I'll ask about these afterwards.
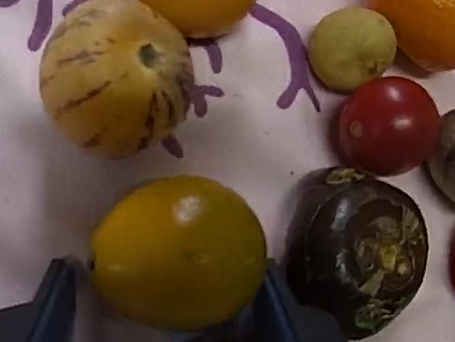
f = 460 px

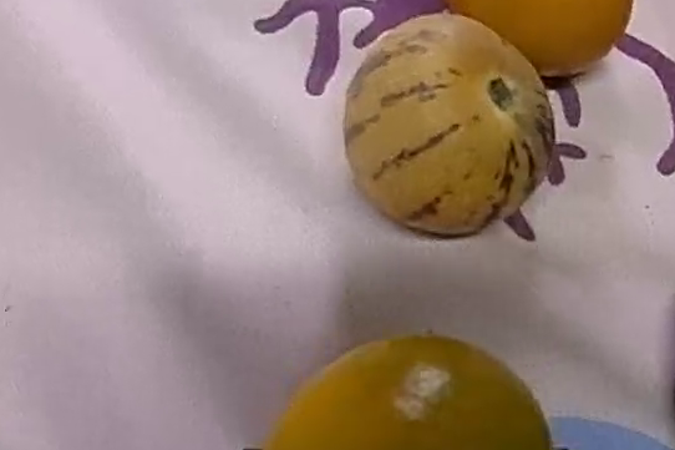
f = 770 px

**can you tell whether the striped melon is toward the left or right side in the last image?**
Right

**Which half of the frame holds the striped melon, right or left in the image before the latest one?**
Left

